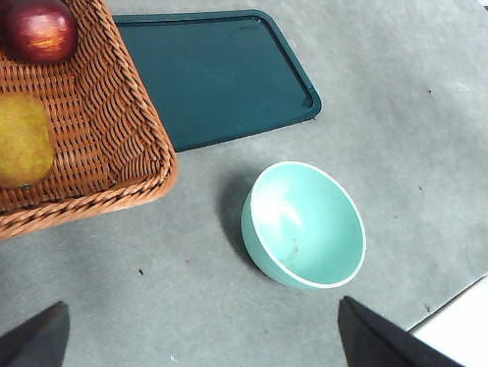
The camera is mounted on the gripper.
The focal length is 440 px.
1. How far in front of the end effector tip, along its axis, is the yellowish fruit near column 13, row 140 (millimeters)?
197 millimeters.
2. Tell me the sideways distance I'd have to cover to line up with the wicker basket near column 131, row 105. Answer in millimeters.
Left 63 millimeters.
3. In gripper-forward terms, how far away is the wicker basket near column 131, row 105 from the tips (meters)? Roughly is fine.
0.27 meters.
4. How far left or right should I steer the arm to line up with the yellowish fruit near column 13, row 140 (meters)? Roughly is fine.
Left 0.13 meters.
